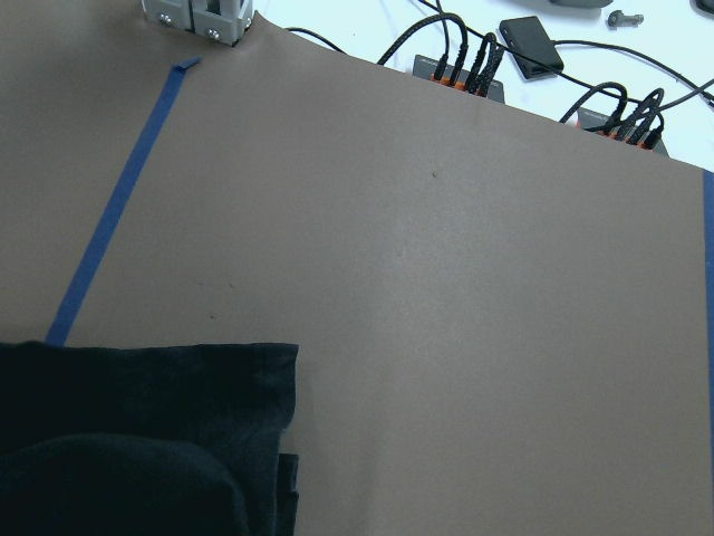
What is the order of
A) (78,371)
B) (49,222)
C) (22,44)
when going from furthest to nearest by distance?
1. (22,44)
2. (49,222)
3. (78,371)

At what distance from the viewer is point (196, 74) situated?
0.348 metres

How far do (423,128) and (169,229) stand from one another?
187 mm

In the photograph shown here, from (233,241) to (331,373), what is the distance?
99 millimetres

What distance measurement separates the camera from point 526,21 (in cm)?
56.3

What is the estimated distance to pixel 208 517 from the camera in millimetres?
250

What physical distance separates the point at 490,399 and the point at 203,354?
0.169m

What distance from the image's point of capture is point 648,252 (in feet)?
1.214

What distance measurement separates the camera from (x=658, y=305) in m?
0.356

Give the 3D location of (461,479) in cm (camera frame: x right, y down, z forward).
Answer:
(5.8, 12.0, 28.9)

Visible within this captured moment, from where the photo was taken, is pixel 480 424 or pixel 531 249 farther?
pixel 531 249

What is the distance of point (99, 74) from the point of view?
0.335m

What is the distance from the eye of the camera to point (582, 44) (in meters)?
0.582

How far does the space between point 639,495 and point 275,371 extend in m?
0.228

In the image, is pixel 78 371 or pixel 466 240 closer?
pixel 78 371

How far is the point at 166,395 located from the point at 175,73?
21.2 centimetres

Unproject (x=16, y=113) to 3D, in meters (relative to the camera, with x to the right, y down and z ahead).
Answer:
(-0.209, -0.094, 0.314)

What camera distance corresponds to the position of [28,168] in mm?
304

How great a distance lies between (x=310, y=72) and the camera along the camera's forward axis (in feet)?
1.205

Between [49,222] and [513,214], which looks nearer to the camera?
[49,222]

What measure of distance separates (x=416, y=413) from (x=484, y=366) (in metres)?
0.053

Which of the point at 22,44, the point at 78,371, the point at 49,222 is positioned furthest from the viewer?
the point at 22,44

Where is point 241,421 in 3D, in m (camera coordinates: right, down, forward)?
(-0.062, 0.083, 0.275)
